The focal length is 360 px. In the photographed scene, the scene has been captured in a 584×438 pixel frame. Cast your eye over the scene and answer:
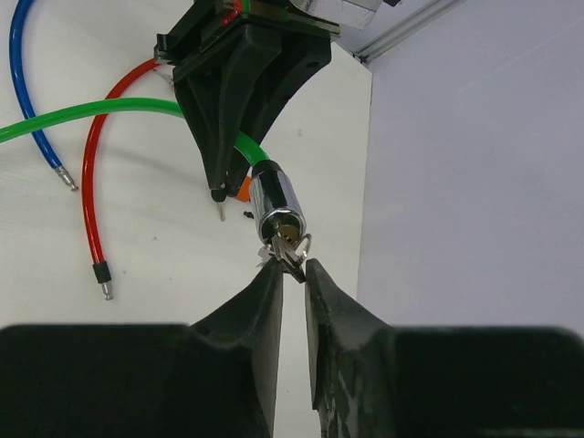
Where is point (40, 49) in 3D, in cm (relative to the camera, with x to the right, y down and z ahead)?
(-32.2, -21.9, 44.6)

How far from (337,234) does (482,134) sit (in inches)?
12.86

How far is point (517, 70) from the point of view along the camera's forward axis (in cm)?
61.3

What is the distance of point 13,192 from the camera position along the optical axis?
406 millimetres

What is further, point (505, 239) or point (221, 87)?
point (505, 239)

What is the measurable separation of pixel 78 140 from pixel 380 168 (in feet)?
1.917

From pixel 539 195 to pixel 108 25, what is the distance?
2.238 feet

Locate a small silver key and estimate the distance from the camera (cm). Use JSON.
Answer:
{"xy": [290, 254], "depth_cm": 14.3}

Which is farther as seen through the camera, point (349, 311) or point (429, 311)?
point (429, 311)

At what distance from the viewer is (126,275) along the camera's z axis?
47.0cm

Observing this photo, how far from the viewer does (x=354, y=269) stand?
2.497 feet

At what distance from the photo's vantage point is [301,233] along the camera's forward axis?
0.153 m

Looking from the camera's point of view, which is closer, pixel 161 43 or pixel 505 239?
pixel 161 43

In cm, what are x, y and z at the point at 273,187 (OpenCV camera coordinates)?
(-1.0, -1.6, 16.5)

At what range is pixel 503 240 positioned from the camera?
0.557m

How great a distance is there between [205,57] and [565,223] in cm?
53.1

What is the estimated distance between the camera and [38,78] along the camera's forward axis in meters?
0.440

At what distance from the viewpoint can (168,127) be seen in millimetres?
540
